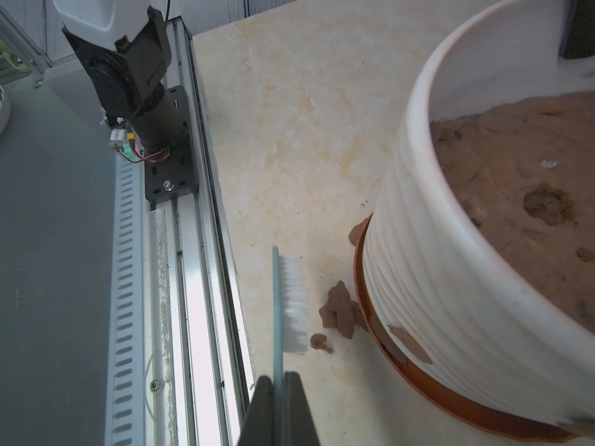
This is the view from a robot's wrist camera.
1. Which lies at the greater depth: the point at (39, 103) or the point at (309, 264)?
The point at (39, 103) is deeper.
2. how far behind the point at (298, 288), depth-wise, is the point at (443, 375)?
About 3.8cm.
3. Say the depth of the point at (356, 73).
Its depth is about 38.4cm.
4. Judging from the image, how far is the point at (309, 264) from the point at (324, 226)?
Best guess: 4.5cm.
